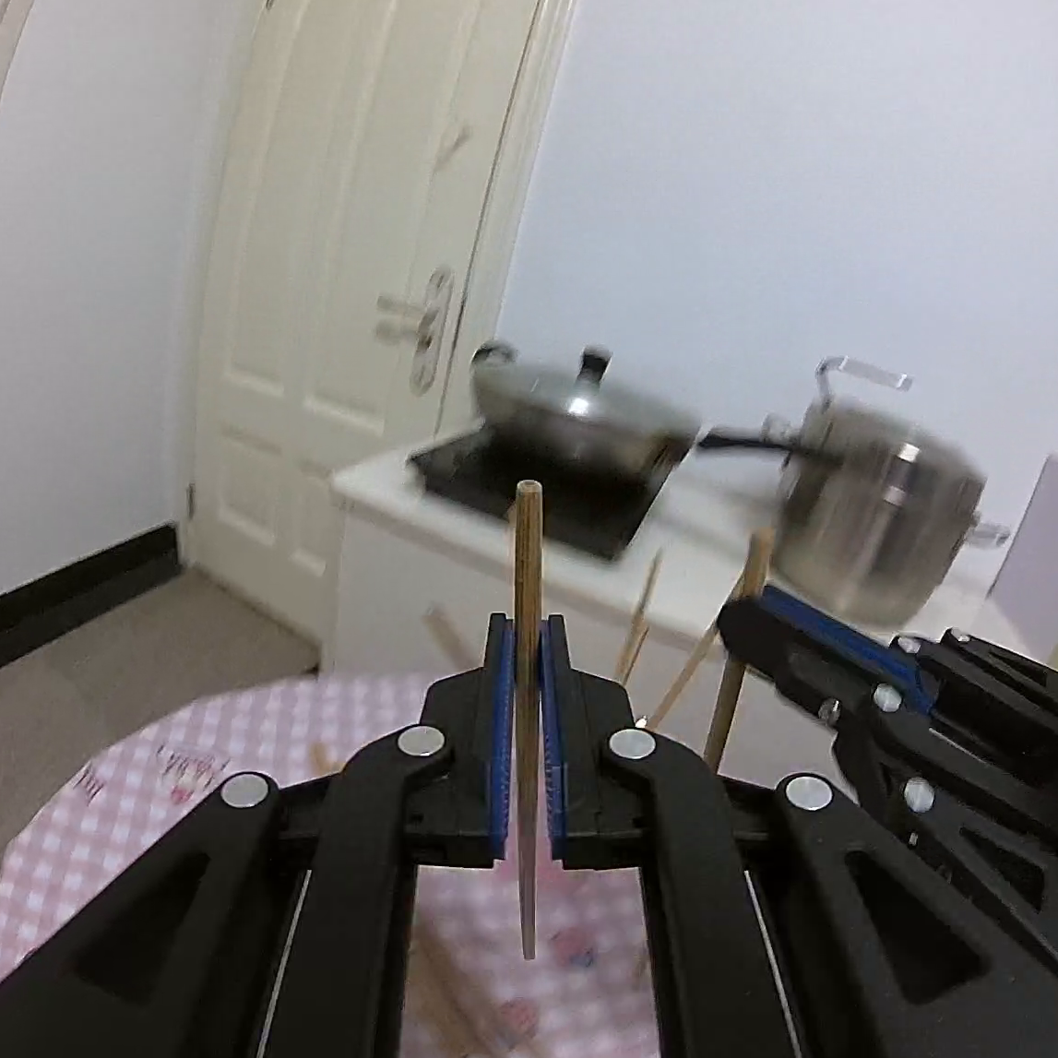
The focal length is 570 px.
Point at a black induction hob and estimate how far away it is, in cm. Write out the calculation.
Position in the image: (592, 515)
Edges: (412, 463), (644, 518)
Apparent span = √((644 - 412)² + (518 - 463)²) = 238 px
True span ≈ 27.9 cm
Depth = focal length · true span / apparent span = 570 · 27.9 / 238 = 66.8 cm
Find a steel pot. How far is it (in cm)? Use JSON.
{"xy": [873, 523], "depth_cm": 57.0}
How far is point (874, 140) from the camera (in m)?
0.702
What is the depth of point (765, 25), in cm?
69.8
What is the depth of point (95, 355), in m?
1.140
